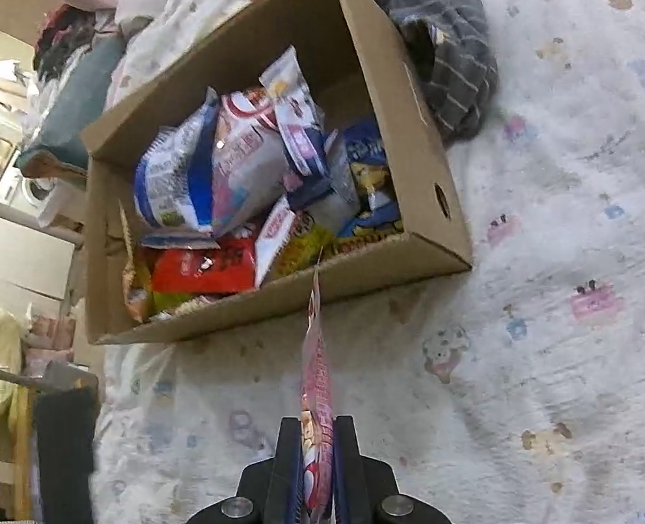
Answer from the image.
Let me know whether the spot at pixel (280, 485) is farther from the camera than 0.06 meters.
Yes
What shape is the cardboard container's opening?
Rectangular, open at the top
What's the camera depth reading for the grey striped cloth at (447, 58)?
0.218 meters
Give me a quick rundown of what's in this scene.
A black gripper is holding a thin pink packet edge-on in front of an open cardboard box full of colorful snack packets. The box sits on a white sheet with small faded cartoon prints, with a dark grey checked cloth beside it. The background on the left is cluttered with fabric and other household stuff.
